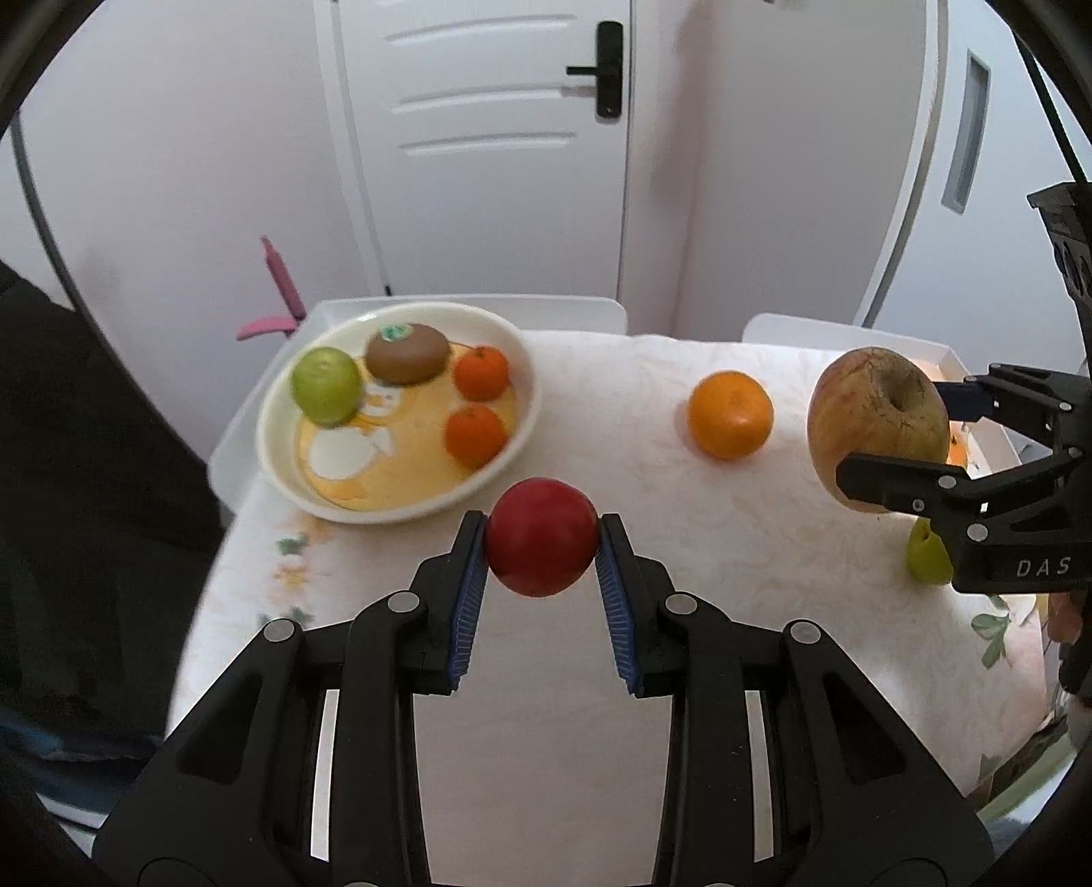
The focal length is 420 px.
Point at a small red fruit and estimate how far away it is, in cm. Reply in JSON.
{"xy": [544, 525], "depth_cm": 10.2}
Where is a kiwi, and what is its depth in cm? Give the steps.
Pixel: (403, 352)
Edges: (407, 324), (407, 385)
Size in the image = 385 - 324 = 61 px
Real size ≈ 4.4 cm
Distance = focal length * real size / size in the image = 420 * 4.4 / 61 = 30.3 cm
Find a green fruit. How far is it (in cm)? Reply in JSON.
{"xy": [327, 383], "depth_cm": 24.7}
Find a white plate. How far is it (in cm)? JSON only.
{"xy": [468, 325], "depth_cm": 32.0}
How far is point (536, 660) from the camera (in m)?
0.18
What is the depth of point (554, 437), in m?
0.27
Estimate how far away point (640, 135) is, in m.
0.88
